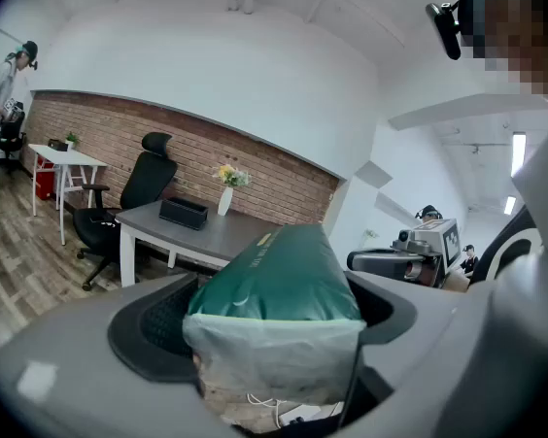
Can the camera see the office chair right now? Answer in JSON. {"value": true}
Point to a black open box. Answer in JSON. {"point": [183, 214]}
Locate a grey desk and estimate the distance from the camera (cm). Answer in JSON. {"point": [210, 232], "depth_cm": 67.8}
